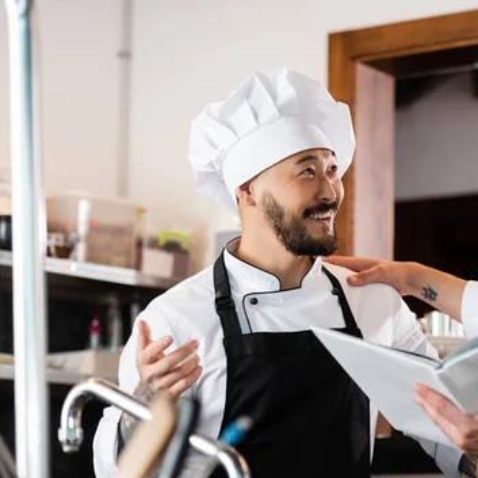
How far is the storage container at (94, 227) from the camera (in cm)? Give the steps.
Edge pixels: (47, 231), (142, 231)
Actual span ~ 23.3 cm
Span in pixels = 142 - 47 = 95 px
Focal length ~ 1910 px
Distance from the camera = focal length * actual span / span in pixels = 1910 * 23.3 / 95 = 468.5 cm
